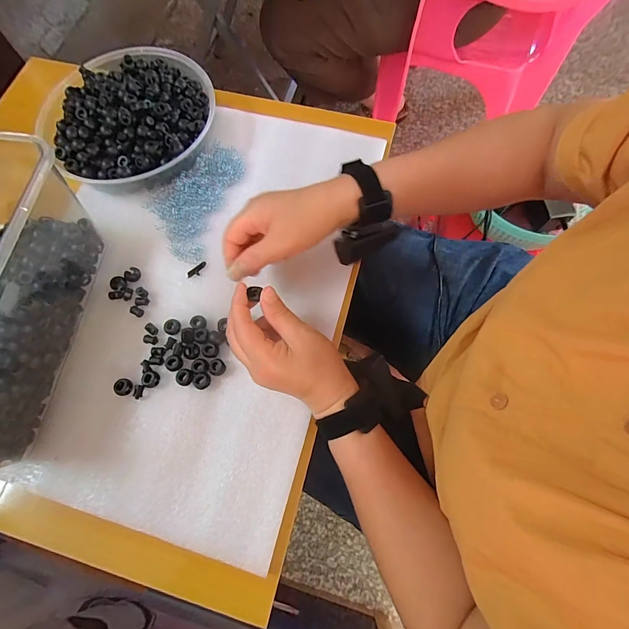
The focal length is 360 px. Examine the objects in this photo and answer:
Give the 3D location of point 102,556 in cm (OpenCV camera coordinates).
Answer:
(-20.4, 23.2, 34.0)

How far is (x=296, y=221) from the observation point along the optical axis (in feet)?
1.11

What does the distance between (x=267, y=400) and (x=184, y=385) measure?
0.09 meters

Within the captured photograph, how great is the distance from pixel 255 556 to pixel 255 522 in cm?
2.8

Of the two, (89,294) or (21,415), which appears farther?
(89,294)

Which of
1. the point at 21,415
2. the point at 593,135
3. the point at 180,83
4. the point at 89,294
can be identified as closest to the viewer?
the point at 593,135

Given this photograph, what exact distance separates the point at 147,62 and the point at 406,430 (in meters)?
0.58

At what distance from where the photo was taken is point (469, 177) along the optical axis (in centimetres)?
35.4

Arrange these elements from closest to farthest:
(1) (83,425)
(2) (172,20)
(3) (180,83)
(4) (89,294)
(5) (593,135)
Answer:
(5) (593,135) → (1) (83,425) → (4) (89,294) → (3) (180,83) → (2) (172,20)

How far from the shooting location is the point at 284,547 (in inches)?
13.41

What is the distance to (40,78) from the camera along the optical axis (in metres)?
0.54

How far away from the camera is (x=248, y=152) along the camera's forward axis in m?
0.47

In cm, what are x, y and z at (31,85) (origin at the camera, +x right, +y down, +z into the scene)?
(-43.0, -34.8, 54.0)

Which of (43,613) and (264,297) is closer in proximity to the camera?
(264,297)

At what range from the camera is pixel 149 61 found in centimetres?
48.1

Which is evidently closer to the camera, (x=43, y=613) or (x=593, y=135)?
(x=593, y=135)

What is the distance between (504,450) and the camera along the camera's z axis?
0.757 ft

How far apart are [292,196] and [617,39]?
4.739 ft

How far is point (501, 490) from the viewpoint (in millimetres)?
213

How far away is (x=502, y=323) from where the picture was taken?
0.906ft

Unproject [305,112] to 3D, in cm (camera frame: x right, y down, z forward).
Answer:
(-1.3, -28.5, 50.2)

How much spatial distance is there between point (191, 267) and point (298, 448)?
0.789 feet

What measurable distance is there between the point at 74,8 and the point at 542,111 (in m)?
1.61
